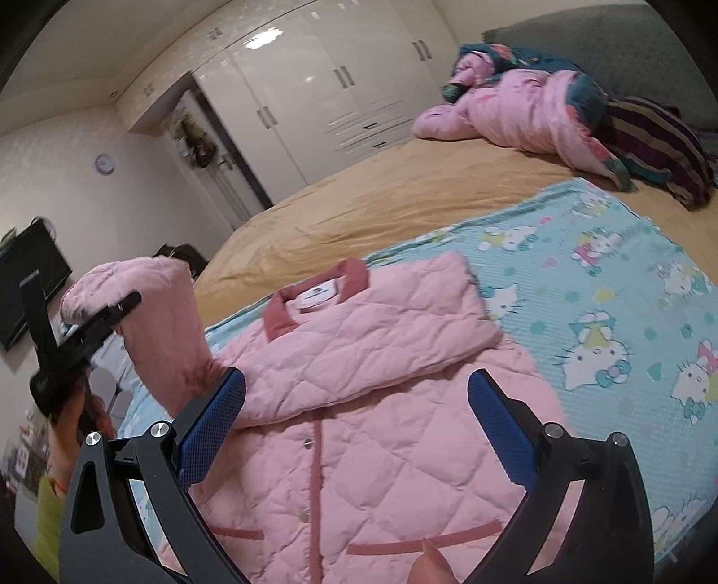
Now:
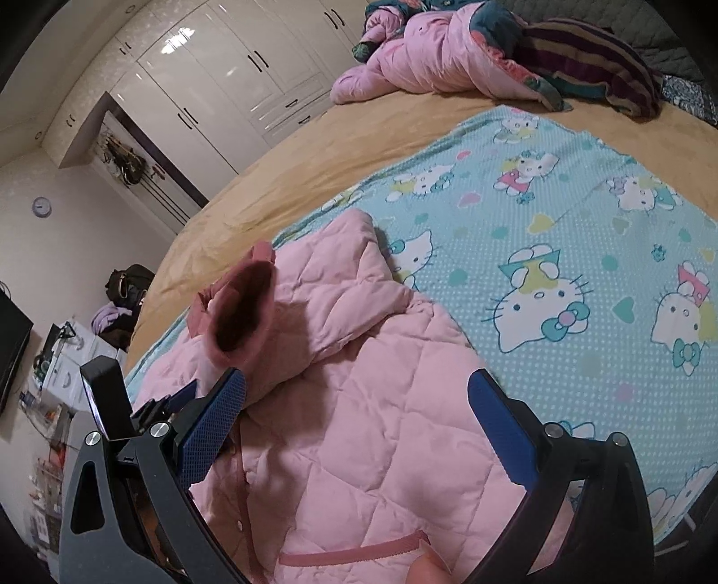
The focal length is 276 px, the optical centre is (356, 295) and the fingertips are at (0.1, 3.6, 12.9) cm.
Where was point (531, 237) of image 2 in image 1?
[595, 304]
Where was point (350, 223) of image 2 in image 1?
[455, 265]
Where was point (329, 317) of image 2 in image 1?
[437, 341]
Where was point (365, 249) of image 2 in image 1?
[468, 289]
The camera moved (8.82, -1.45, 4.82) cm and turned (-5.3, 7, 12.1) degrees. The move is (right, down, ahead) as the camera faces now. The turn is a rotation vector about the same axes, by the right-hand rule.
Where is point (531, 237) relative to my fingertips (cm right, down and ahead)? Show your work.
Match in image 1: (595, 304)
Lens distortion: too large to triangulate
Depth by eye ≈ 25.2 cm
Right of the camera ≈ 19.0 cm
Down from the camera ≈ -6.3 cm
From the fingertips = (right, down, depth) - fingertips = (19.0, -6.3, 25.2) - (0.1, 3.6, 12.9) = (18.9, -9.9, 12.3) cm
Between the fingers? no
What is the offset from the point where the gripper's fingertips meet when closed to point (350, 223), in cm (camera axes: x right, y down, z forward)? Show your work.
Match in image 1: (455, 265)
Lens distortion: too large to triangulate
Depth by eye ≈ 34.5 cm
Right of the camera ≈ -0.8 cm
Down from the camera ≈ -9.2 cm
From the fingertips = (right, down, depth) - fingertips = (-0.8, -9.2, 34.5) - (0.1, 3.6, 12.9) = (-0.9, -12.8, 21.6) cm
Between the fingers? no
